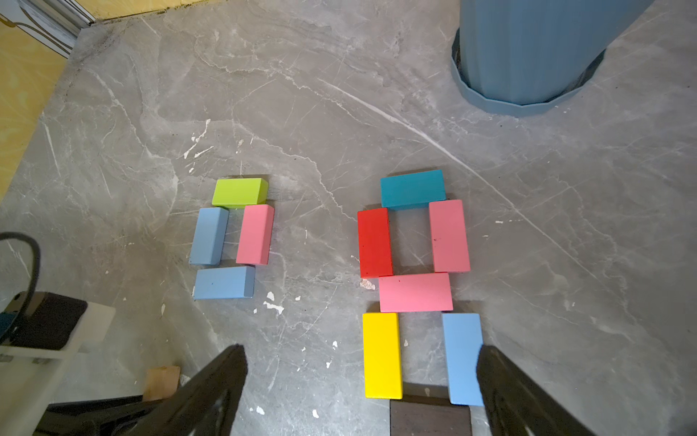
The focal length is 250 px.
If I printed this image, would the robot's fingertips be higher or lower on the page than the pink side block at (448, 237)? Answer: The robot's fingertips are lower in the image.
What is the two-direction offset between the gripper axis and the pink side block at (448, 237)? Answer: Go 79 mm right and 21 mm down.
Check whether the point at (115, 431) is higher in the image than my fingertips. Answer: No.
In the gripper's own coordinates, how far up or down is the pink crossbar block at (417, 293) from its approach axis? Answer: Go 57 mm down.
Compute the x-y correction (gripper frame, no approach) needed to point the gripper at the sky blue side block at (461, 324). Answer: Move 82 mm right and 69 mm down.
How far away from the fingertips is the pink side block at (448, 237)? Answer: About 149 mm.
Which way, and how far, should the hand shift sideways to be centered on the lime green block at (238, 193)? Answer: Approximately 136 mm left.
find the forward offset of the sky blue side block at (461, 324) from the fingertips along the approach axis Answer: Around 78 mm forward.
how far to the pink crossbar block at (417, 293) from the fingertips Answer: Close to 124 mm.
